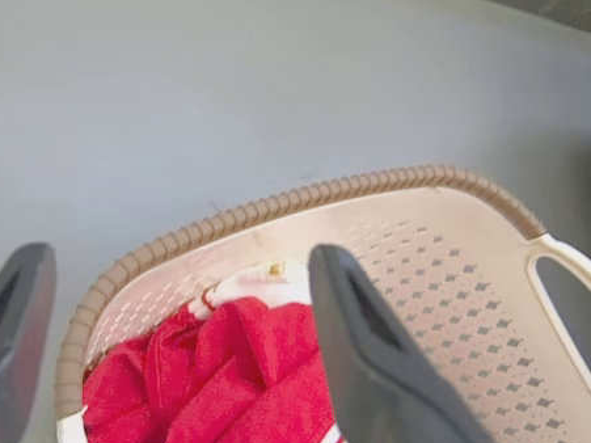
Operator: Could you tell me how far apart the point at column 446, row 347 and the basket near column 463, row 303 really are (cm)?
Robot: Approximately 3.3 cm.
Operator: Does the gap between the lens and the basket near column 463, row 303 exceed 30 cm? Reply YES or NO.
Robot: YES
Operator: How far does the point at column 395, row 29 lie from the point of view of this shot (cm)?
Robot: About 63.6 cm.
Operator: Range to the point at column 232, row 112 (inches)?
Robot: Maybe 19.9 in.
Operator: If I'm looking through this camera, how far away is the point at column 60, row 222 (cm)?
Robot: The depth is 40.0 cm.
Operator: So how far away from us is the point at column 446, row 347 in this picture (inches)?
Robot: I'd estimate 16.9 in.
